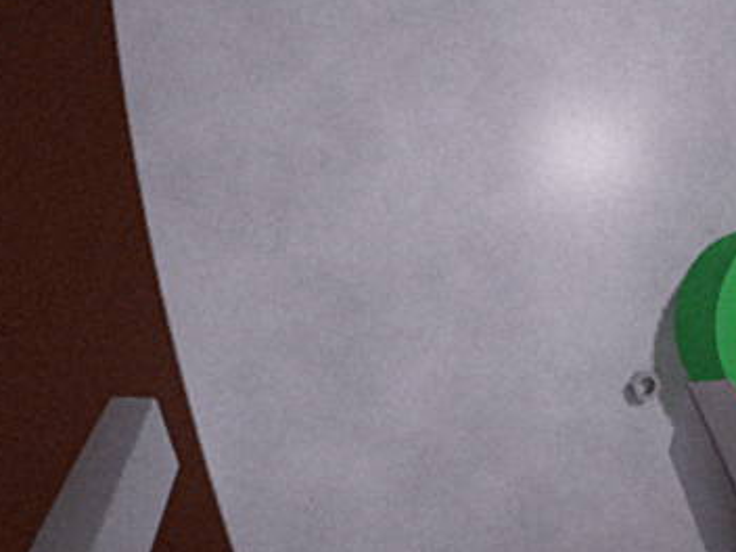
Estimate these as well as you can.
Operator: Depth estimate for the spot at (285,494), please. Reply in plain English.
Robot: Looks like 363 mm.
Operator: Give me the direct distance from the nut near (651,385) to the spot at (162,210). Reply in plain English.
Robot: They're about 292 mm apart.
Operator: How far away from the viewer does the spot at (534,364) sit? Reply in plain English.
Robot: 370 mm from the camera.
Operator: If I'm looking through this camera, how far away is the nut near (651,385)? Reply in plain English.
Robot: It's about 369 mm away.
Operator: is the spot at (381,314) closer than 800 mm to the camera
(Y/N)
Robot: Y
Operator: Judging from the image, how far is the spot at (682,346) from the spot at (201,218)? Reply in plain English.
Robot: Roughly 279 mm.
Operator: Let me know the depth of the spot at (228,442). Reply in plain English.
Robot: Somewhere near 362 mm.
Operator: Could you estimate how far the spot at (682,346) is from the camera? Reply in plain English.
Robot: I'd estimate 366 mm.
